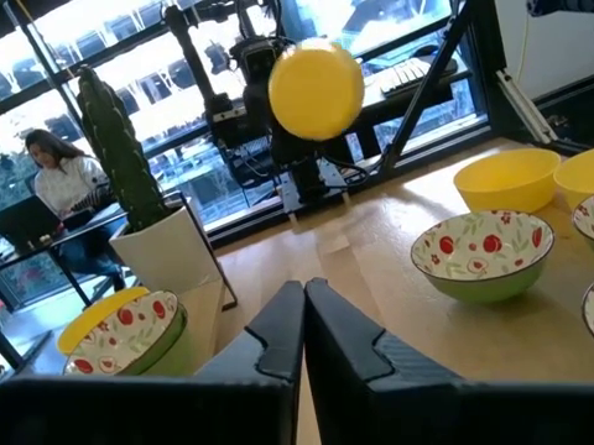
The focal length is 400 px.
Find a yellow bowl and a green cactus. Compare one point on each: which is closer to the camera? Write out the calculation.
Yellow bowl: pixel (500, 190), depth ≈ 46.4 cm
Green cactus: pixel (109, 130), depth ≈ 54.9 cm
Compare the depths: 46.4 < 54.9
Answer: yellow bowl
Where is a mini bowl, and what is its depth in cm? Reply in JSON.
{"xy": [480, 252], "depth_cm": 39.7}
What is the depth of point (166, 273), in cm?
57.8
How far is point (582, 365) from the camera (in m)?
0.283
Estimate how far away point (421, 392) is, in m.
0.041
